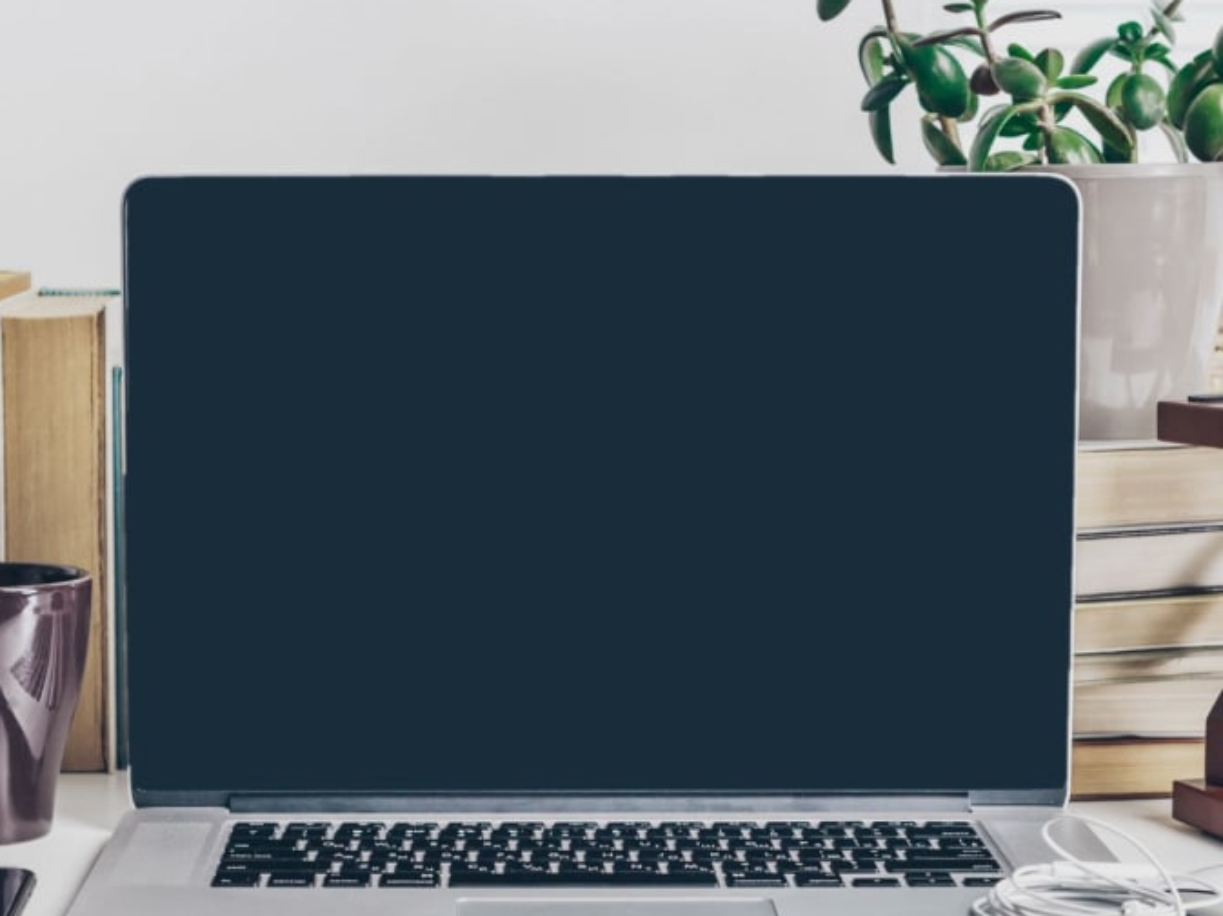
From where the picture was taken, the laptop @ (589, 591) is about 104 cm away.
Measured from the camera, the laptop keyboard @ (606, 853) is 97 cm away.
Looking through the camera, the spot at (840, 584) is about 104 cm away.
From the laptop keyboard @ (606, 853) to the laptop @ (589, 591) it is 11 cm.
